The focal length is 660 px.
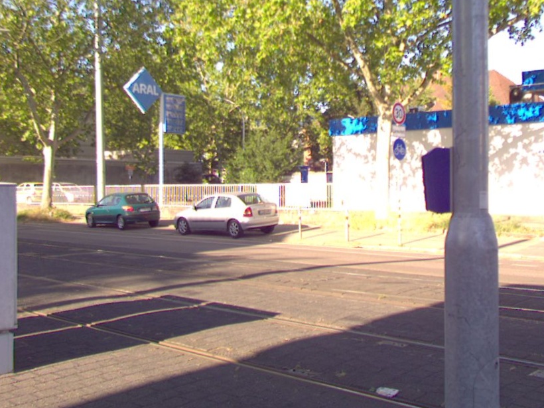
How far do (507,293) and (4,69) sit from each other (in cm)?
3392

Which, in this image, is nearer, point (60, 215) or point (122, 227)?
point (122, 227)

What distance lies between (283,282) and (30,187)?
116ft

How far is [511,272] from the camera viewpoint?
10942mm

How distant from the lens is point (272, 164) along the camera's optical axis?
103ft

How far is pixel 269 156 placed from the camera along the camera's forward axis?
105ft

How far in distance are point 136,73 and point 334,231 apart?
53.8ft

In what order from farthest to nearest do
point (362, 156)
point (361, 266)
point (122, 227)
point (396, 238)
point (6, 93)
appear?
point (6, 93), point (362, 156), point (122, 227), point (396, 238), point (361, 266)

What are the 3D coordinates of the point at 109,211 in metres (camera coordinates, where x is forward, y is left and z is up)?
(26.79, 6.47, -0.29)

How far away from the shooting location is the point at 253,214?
69.3 feet

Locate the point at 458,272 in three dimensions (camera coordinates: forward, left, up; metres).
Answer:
(11.15, -3.16, -1.12)

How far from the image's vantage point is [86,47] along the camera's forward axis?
1456 inches

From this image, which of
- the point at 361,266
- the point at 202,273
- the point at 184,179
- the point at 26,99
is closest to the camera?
the point at 202,273

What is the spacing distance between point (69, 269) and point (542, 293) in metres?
7.66

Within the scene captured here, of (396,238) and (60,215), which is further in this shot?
(60,215)

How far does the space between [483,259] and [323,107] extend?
48635 mm

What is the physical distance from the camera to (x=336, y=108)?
62.0 meters

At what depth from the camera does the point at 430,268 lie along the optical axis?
11708 mm

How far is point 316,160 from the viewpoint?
72.2m

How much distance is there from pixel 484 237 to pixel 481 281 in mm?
9260

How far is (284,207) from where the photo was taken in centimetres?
2556

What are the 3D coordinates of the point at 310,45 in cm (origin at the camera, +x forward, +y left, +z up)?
(2335, -140, 549)
